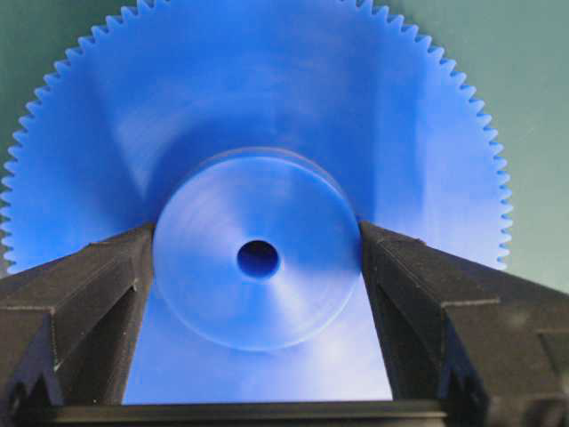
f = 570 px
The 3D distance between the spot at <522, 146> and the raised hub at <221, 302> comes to 10.5 cm.
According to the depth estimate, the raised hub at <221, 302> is 16.5 cm from the camera.
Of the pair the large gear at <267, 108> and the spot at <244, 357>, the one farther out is the spot at <244, 357>.
